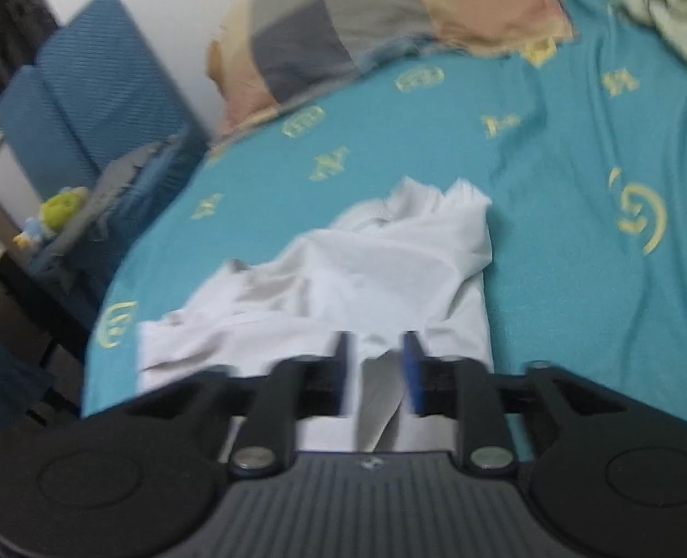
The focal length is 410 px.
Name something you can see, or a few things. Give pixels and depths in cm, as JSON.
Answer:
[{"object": "white garment", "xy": [367, 266], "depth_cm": 24.4}]

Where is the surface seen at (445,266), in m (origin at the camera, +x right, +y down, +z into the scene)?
(0.057, -0.007, 0.222)

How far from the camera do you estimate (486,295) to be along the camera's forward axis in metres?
0.247

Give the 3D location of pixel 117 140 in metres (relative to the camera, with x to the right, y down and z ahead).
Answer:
(-0.707, -0.409, 1.064)

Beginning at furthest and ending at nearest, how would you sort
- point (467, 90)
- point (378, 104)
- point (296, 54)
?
point (296, 54), point (378, 104), point (467, 90)

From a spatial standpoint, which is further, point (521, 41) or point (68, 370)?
point (68, 370)

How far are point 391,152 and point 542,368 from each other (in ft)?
1.235

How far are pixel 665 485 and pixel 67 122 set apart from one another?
1434 millimetres

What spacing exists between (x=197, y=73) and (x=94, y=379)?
928 mm

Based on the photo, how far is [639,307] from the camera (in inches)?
7.90

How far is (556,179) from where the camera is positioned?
0.301 meters

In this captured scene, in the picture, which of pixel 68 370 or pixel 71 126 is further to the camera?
pixel 68 370

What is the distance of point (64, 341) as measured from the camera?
0.698 metres

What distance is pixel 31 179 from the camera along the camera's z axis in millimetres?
1115

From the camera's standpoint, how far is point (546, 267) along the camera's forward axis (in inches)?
9.69

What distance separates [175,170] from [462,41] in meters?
0.700

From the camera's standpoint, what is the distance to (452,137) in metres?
0.400

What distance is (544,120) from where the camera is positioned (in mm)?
374
